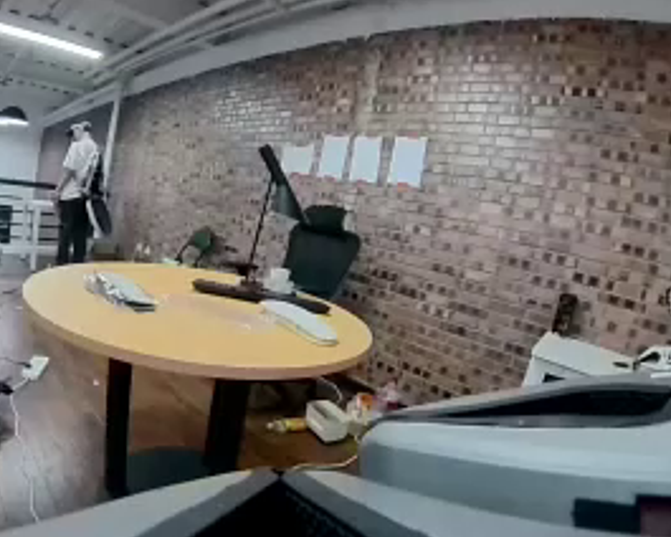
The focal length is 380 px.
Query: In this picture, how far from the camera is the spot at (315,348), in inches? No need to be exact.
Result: 34 inches.
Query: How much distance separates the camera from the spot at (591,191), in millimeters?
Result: 1770 millimeters.
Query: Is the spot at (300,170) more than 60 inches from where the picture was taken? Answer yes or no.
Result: Yes.
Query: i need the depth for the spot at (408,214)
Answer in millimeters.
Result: 2329 millimeters.
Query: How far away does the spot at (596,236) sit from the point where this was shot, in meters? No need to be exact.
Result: 1.75 meters.
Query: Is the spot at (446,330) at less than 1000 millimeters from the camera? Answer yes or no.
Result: No.
